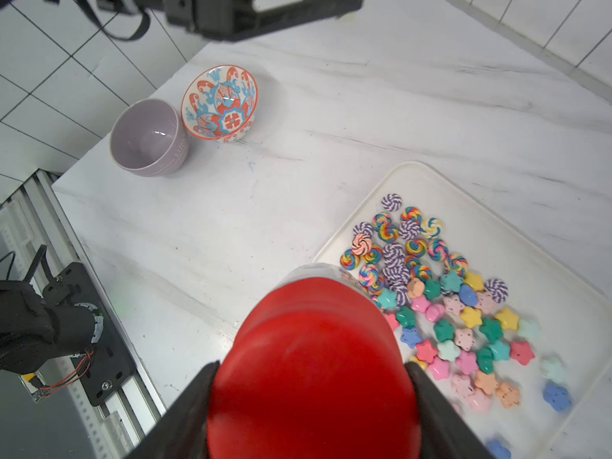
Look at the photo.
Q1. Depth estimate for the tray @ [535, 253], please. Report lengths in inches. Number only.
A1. 12.6

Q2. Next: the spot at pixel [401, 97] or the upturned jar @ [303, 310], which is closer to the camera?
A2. upturned jar @ [303, 310]

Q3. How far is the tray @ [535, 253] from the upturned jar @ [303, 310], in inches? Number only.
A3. 14.5

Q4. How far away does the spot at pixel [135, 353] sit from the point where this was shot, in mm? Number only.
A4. 382

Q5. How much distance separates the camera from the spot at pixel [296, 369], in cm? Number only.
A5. 7.9

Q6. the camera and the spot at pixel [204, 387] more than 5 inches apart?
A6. Nope

